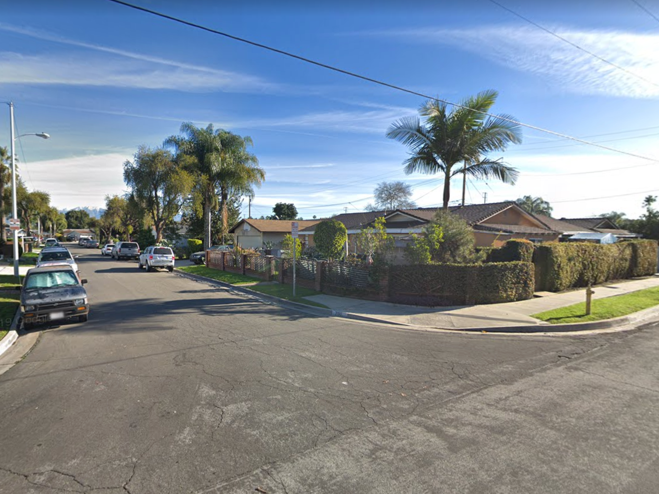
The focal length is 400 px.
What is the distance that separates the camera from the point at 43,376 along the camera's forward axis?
19.7 feet

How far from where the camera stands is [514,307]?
42.5 ft

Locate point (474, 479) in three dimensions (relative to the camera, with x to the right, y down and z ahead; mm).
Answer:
(1270, 2068, 3670)

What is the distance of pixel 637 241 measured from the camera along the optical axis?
2321 cm

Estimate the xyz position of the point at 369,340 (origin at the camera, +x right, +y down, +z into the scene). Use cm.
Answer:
(84, 205, 880)

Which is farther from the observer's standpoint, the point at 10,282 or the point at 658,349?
the point at 10,282

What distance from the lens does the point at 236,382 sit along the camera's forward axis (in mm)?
5886

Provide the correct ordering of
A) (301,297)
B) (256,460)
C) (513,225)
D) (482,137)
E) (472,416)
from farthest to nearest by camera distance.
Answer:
(513,225)
(482,137)
(301,297)
(472,416)
(256,460)

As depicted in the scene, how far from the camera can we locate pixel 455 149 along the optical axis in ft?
57.7

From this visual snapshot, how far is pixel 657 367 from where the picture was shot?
7.47 meters

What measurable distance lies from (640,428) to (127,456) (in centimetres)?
567

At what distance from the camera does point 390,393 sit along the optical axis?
570 cm

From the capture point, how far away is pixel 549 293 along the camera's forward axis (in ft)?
52.4

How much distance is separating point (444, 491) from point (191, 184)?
3673 cm

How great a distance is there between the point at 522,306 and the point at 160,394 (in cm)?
1147

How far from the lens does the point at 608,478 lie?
3819mm

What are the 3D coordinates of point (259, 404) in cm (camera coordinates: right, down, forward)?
(-93, 206, 514)

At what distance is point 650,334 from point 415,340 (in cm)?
604

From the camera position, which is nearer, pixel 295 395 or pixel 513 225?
pixel 295 395

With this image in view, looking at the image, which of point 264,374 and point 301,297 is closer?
point 264,374

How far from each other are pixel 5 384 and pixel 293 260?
37.6 ft

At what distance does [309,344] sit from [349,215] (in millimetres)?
29418

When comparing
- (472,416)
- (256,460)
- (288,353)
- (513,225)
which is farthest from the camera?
(513,225)
